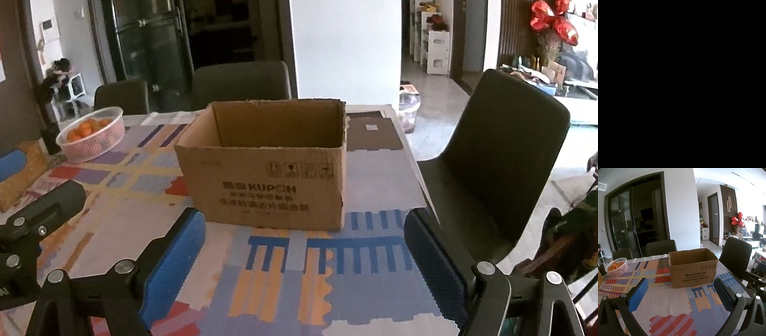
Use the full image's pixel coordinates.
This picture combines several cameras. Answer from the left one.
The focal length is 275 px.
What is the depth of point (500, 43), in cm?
190.7
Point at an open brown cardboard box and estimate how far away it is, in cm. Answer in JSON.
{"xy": [265, 181], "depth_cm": 35.0}
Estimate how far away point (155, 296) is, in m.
0.07
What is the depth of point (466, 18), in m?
2.86
